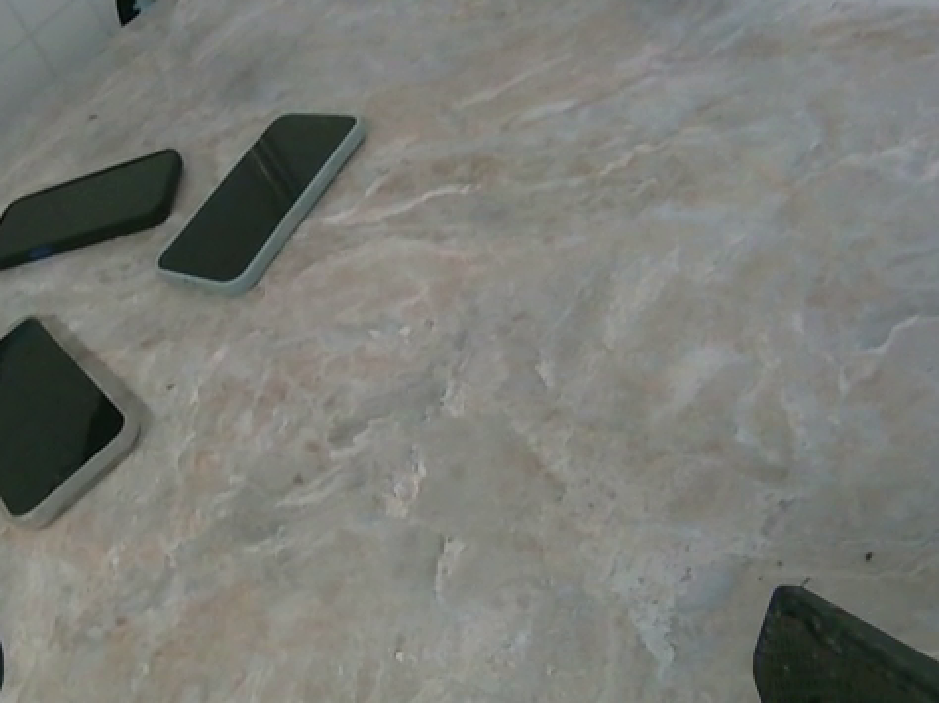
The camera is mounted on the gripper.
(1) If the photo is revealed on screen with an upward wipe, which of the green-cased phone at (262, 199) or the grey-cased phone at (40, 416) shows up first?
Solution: the grey-cased phone
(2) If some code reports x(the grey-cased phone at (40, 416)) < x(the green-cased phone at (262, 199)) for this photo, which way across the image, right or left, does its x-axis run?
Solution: right
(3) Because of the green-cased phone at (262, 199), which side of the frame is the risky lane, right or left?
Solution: left
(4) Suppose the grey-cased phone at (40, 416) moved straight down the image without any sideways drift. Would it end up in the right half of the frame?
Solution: no
